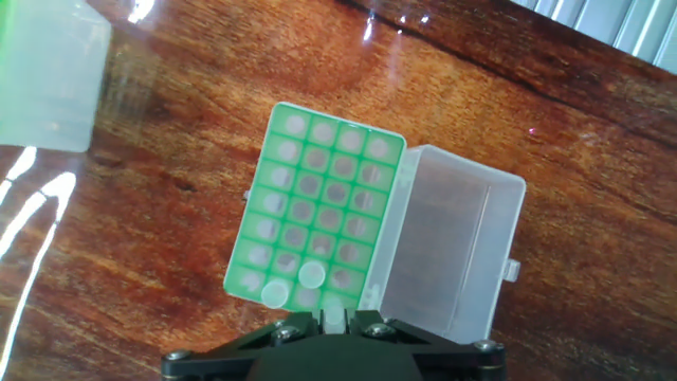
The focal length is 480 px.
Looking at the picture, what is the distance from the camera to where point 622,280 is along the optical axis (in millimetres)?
431

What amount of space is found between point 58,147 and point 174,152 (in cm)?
8.8

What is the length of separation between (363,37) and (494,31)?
0.118 m

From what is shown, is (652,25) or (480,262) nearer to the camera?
(480,262)

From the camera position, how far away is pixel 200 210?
429mm

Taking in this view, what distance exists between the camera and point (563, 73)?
43.2 centimetres

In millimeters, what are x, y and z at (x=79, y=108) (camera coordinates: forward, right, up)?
(400, -218, 65)

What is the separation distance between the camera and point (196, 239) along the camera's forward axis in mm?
429

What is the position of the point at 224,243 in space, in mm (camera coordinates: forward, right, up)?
(429, -105, -52)

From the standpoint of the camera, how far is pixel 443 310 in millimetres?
427

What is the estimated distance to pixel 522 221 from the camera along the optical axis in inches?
16.95

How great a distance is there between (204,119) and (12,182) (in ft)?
0.590

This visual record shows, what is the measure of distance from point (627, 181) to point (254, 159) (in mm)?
336

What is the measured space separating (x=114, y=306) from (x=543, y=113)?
0.420m

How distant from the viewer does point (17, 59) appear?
0.314 m

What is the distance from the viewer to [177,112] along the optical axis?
16.88 inches

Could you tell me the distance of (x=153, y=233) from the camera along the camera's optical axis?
42.8cm

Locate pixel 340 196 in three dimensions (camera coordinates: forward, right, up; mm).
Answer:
(295, -1, -6)

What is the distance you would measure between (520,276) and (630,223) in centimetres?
11.0
